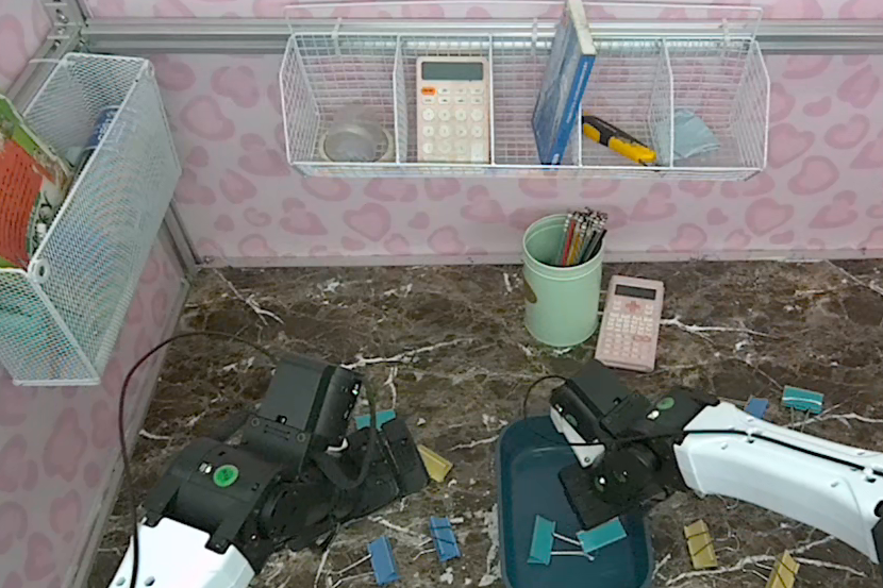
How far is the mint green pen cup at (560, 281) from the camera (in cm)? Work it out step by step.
Endpoints: (520, 281), (601, 281)
Actual size ≈ 10.6 cm
Size in pixels = 601 − 520 = 81 px
Focal length ≈ 800 px
Depth = focal length × actual size ÷ size in pixels = 800 × 10.6 ÷ 81 = 104.7 cm
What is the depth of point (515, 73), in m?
0.984
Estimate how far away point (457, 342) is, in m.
1.139
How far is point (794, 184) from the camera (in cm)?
117.8
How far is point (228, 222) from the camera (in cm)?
122.4
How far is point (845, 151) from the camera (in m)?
1.128
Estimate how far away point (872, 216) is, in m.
1.225
